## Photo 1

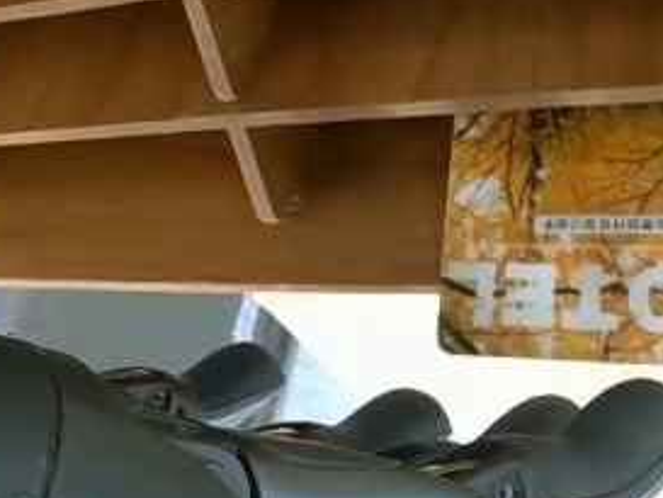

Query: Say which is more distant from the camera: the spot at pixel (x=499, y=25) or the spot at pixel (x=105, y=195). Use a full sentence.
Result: Comparing the spot at pixel (x=105, y=195) and the spot at pixel (x=499, y=25), the more distant object is the spot at pixel (x=105, y=195).
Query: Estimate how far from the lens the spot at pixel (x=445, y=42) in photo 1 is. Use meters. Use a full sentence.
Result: The spot at pixel (x=445, y=42) in photo 1 appears at a camera distance of 0.169 metres.
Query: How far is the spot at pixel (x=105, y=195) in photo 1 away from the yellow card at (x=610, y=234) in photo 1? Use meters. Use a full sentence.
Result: Measured point to point, the spot at pixel (x=105, y=195) in photo 1 and the yellow card at (x=610, y=234) in photo 1 are 0.109 metres apart.
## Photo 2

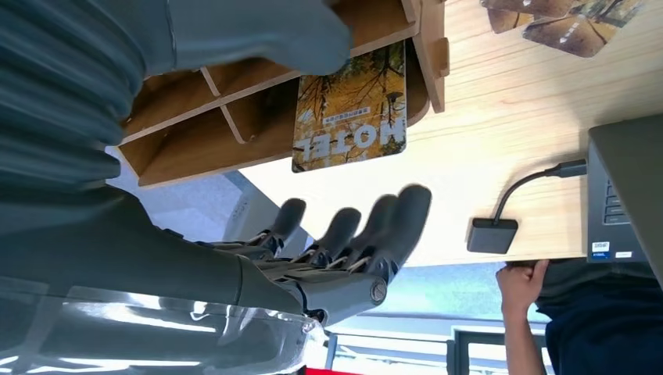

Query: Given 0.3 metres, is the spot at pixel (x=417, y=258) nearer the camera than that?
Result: no
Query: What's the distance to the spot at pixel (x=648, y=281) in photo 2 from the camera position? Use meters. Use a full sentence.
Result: The spot at pixel (x=648, y=281) in photo 2 has a depth from the camera of 0.569 metres.
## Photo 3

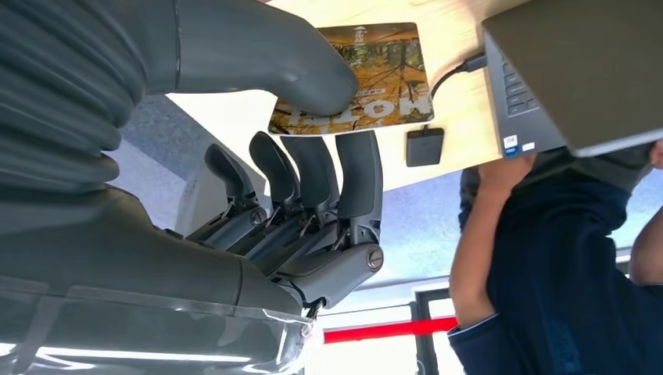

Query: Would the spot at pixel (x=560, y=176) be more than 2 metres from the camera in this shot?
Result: no
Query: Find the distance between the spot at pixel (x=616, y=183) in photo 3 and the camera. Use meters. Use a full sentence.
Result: The spot at pixel (x=616, y=183) in photo 3 is at a depth of 0.672 metres.
